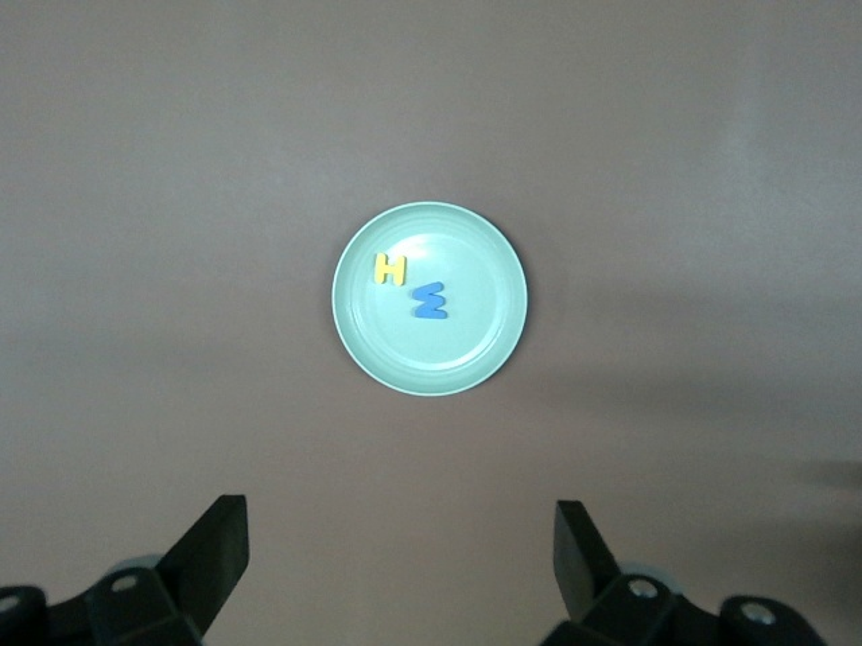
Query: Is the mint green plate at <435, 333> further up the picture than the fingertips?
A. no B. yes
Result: B.
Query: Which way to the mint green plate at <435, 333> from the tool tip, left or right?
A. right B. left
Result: A.
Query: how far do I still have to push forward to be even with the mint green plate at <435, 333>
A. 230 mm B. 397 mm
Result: B.
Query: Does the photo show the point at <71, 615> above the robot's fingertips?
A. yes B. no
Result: B.
